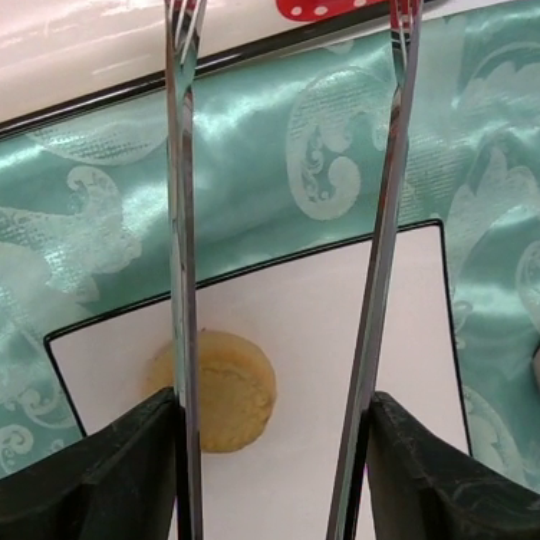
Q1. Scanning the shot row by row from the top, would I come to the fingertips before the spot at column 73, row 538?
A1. Yes.

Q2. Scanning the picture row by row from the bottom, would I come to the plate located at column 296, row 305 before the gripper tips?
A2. No.

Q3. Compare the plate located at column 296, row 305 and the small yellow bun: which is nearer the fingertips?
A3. The small yellow bun.

